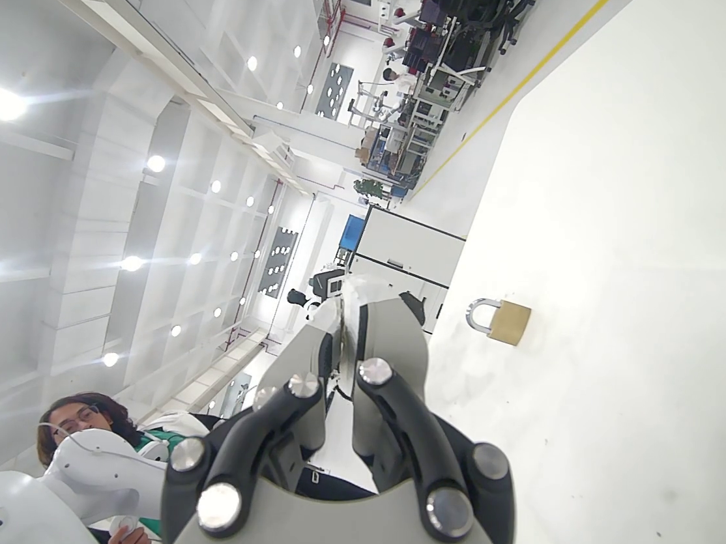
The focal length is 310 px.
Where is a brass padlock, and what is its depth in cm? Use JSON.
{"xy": [509, 320], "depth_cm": 34.0}
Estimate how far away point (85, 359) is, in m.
3.707
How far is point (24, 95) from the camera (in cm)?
226.6
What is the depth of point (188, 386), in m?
6.138
